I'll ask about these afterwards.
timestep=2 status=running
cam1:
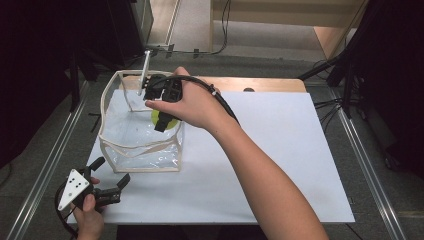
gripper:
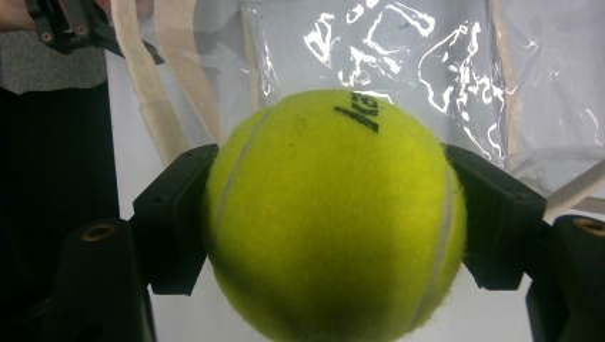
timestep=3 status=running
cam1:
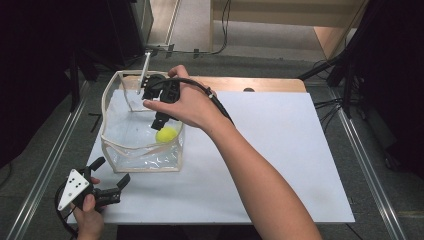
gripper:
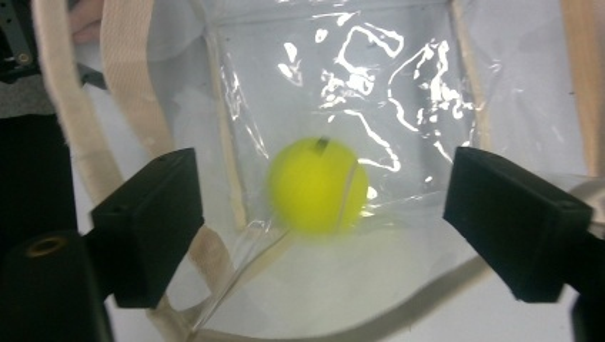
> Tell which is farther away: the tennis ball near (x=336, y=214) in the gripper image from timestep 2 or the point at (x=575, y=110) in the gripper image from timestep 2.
the point at (x=575, y=110) in the gripper image from timestep 2
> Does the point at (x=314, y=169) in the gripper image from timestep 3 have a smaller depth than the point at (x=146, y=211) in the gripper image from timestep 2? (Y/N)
N
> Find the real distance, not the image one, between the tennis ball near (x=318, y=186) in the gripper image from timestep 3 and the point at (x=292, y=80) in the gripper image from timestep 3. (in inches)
4.3 inches
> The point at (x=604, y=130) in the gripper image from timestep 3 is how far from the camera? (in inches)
11.8 inches
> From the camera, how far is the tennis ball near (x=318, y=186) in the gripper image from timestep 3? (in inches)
10.9 inches
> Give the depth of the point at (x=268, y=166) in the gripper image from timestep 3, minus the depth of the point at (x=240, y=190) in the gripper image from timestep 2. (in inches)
9.0 inches
